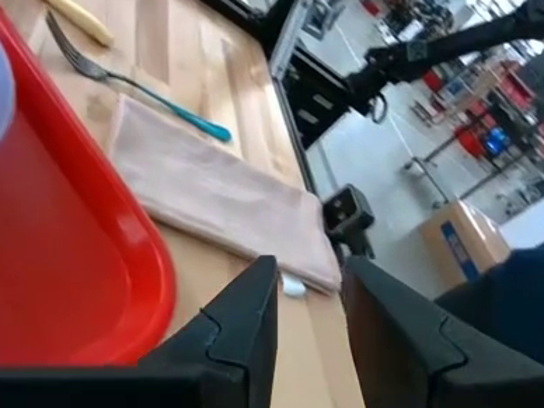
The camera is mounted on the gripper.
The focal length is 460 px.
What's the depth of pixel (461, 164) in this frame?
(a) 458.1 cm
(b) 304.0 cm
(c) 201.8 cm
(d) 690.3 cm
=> (a)
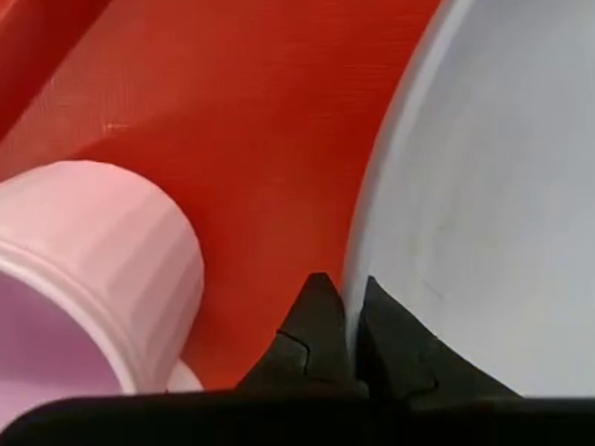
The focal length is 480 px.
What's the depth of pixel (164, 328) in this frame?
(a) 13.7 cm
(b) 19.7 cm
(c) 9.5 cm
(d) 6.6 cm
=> (a)
